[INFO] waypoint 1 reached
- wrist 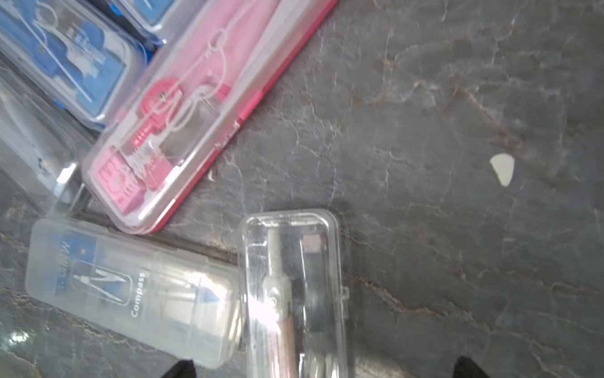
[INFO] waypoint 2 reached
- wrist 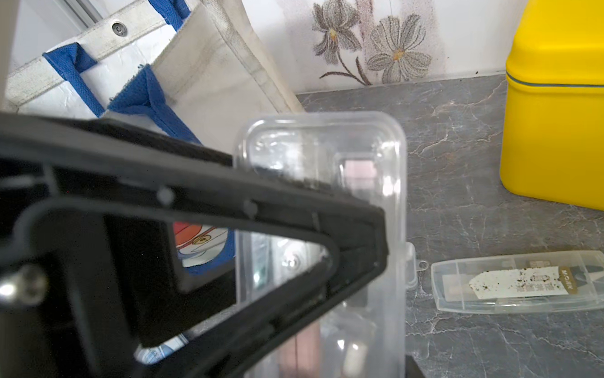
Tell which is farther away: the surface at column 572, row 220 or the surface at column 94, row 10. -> The surface at column 94, row 10.
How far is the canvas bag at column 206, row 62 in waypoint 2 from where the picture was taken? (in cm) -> 23.9 cm.
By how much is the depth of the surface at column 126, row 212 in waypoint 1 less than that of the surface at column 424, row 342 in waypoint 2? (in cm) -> 8.9 cm.
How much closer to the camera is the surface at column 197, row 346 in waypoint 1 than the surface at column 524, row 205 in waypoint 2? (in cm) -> 14.7 cm.
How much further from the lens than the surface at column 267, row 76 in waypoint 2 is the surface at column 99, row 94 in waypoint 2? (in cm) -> 11.8 cm.
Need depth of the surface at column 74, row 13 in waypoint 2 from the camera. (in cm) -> 63.7 cm.
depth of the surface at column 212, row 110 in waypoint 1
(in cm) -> 14.8 cm.
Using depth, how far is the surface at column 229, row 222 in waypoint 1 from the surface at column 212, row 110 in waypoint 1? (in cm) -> 5.1 cm.
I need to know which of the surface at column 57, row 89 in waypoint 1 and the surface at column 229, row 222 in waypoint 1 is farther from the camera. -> The surface at column 57, row 89 in waypoint 1.
